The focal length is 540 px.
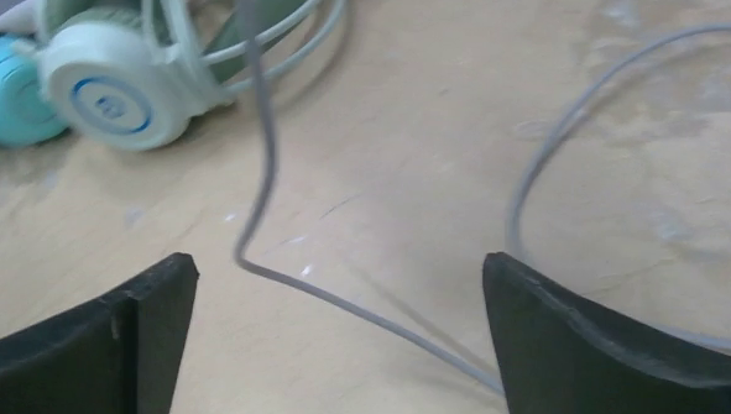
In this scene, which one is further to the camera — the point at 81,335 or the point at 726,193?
the point at 726,193

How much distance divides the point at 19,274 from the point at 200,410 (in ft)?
0.67

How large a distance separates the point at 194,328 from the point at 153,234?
82mm

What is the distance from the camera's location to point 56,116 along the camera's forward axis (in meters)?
0.42

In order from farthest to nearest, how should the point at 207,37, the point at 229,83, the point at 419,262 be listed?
the point at 207,37
the point at 229,83
the point at 419,262

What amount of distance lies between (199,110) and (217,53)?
4.5 centimetres

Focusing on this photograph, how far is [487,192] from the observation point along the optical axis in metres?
0.29

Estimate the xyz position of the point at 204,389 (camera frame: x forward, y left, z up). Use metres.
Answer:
(0.299, 0.091, -0.103)

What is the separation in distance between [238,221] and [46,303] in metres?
0.16

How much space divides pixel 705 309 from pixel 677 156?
7.7cm

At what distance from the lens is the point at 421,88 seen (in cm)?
33.9

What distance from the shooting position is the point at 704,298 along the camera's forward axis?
23.9cm

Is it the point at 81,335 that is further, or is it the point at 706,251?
the point at 706,251

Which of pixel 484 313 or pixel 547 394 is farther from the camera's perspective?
pixel 484 313

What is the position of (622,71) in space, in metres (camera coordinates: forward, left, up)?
(0.299, -0.140, 0.075)

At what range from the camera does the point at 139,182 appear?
0.39 m

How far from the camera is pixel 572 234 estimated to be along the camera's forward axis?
270 mm

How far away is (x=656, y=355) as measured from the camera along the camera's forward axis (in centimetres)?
7.9

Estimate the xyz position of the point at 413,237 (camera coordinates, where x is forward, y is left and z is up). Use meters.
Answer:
(0.297, -0.026, -0.017)

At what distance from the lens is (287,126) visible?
363 mm

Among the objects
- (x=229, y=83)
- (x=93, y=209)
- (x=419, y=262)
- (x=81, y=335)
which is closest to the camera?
(x=81, y=335)

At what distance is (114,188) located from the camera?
396mm

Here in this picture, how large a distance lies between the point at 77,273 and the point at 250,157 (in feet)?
0.49
